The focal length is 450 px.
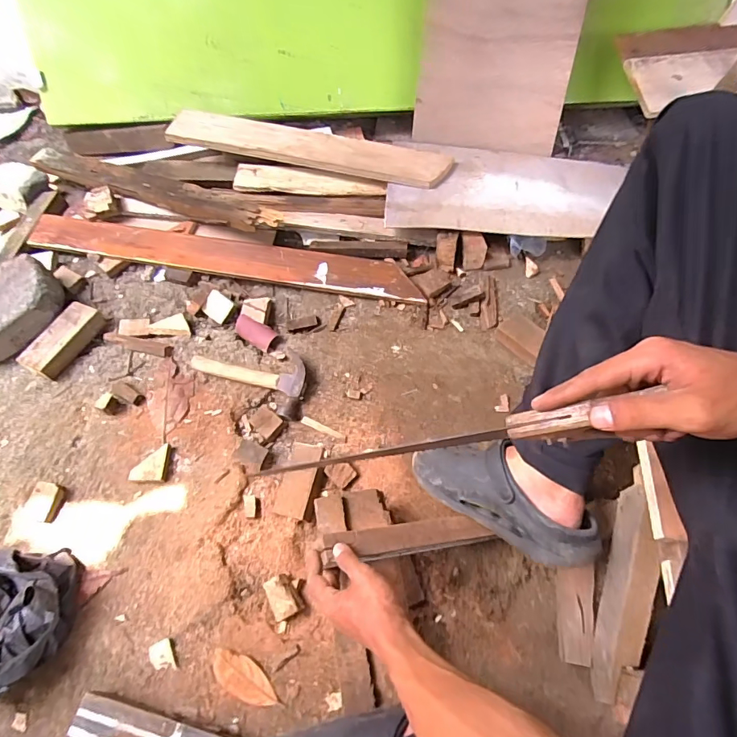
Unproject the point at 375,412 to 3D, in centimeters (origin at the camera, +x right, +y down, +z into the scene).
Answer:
(1.2, 7.7, 80.0)

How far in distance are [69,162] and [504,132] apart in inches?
39.90

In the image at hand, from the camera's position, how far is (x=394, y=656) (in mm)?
384

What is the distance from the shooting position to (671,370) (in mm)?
295

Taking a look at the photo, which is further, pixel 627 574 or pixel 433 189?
pixel 433 189

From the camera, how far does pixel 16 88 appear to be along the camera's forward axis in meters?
1.231

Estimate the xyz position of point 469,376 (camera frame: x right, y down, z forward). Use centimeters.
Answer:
(18.2, 1.4, 81.8)

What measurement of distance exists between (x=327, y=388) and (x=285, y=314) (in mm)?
203

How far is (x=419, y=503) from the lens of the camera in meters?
0.719

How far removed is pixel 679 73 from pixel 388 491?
1.024 metres

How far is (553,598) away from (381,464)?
0.310 m

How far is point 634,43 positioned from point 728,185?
2.622 feet

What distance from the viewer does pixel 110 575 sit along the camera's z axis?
2.248ft

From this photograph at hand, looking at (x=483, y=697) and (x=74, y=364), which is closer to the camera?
(x=483, y=697)

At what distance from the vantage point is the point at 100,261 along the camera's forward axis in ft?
3.170

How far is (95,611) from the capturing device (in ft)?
2.165

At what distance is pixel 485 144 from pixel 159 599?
1102 mm

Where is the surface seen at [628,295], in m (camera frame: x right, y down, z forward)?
(0.273, -0.076, 0.475)

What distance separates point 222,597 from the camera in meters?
0.664

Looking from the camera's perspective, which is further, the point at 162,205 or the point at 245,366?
the point at 162,205

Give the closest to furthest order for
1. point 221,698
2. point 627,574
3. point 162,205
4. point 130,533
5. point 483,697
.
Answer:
point 483,697
point 627,574
point 221,698
point 130,533
point 162,205

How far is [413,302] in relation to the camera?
0.889 m

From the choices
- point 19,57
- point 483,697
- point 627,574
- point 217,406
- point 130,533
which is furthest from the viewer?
point 19,57
